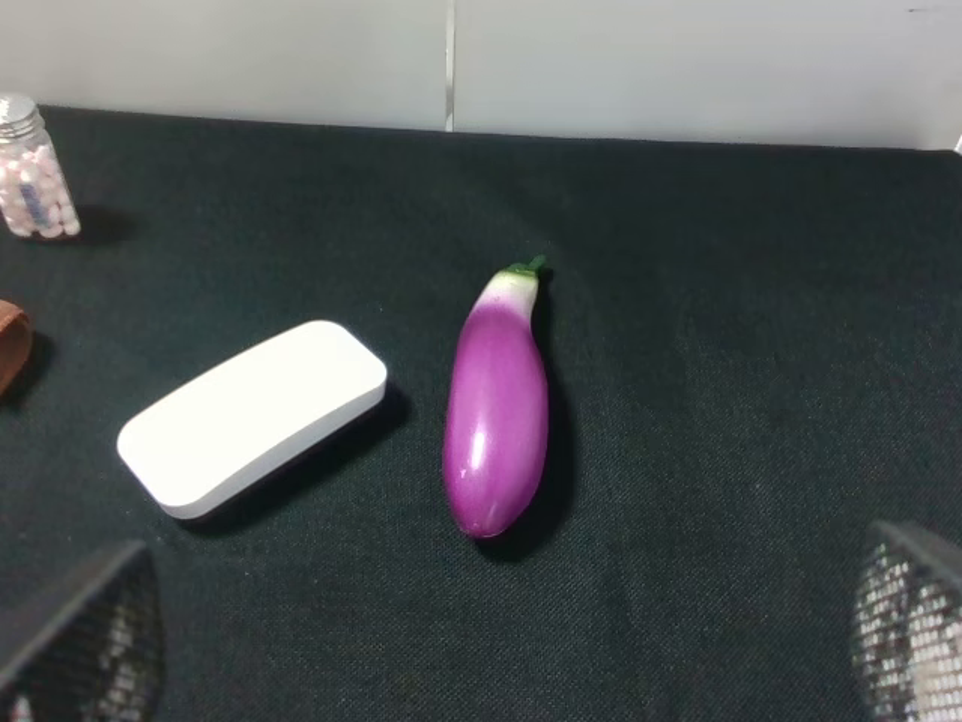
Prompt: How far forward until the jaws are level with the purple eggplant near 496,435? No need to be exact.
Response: roughly 11 inches

